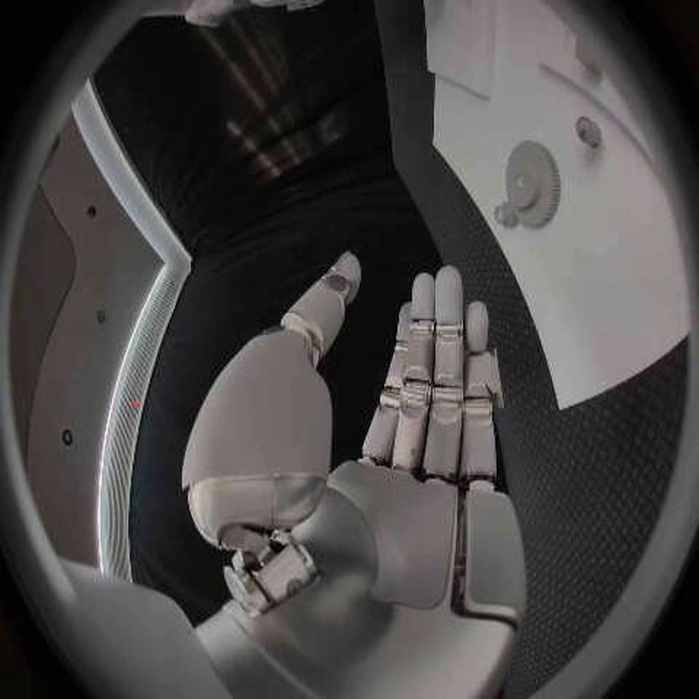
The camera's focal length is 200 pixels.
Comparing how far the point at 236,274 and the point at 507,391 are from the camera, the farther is the point at 236,274.
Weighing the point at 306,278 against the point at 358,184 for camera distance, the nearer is the point at 306,278.
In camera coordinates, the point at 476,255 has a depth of 25 centimetres.
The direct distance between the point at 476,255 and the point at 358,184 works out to 127 centimetres.
